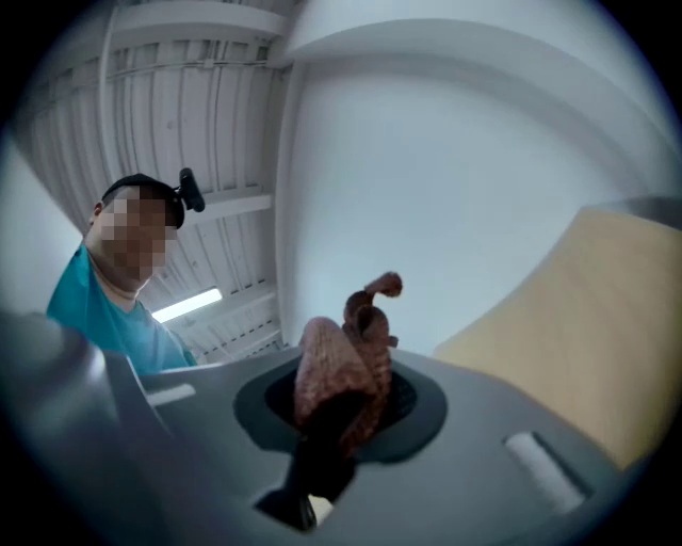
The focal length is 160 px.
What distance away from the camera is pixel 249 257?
216.6cm

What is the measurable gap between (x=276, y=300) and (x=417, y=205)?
10.542ft

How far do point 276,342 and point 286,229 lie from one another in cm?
451.0

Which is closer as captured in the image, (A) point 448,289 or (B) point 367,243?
(A) point 448,289

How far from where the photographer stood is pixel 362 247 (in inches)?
41.59

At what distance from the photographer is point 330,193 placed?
1081 mm

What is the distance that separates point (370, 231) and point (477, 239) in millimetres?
583

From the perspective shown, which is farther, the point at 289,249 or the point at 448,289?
the point at 289,249

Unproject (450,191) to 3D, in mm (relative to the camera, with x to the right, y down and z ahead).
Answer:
(458, -330, 574)

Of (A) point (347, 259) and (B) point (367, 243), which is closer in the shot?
(B) point (367, 243)

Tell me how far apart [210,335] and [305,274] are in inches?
105.56

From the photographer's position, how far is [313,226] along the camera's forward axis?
1367mm

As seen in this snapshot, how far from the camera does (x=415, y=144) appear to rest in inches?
23.33

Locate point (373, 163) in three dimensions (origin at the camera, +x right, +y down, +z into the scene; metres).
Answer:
(0.166, -0.571, 0.776)

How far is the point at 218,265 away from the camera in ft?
6.10

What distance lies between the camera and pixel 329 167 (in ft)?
3.28

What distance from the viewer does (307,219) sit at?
1396 mm
